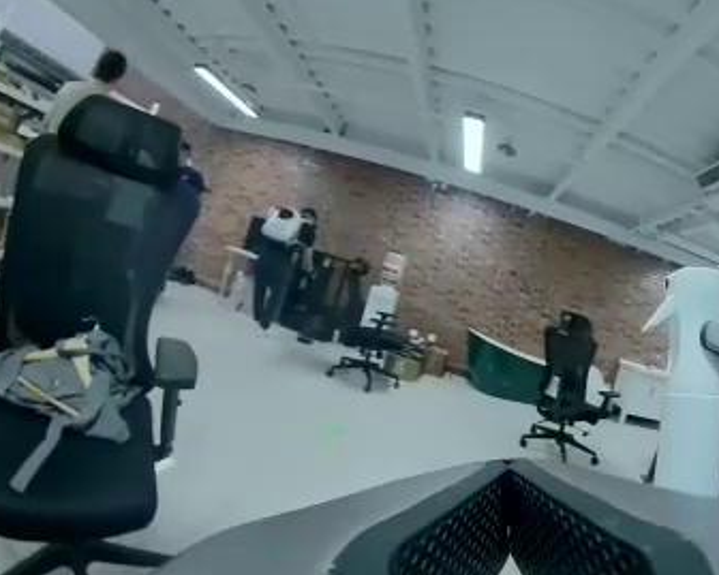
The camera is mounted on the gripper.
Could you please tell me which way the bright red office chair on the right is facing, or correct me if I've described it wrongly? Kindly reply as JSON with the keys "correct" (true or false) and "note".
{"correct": false, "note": "The office chair on the right is black, not bright red."}
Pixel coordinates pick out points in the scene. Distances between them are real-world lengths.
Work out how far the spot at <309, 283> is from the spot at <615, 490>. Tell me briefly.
Just about 4.30 m.
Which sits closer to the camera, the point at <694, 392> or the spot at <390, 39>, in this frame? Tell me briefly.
The point at <694, 392> is the nearer one.
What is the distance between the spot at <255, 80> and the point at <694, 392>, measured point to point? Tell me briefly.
~5.12 m
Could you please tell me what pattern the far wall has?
Reddish-brown brickwork
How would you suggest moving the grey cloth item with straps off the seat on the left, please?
Grip the fabric and lift gently, keeping straps clear of the armrest.
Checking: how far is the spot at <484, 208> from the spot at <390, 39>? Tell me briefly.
I get 2.34 m.
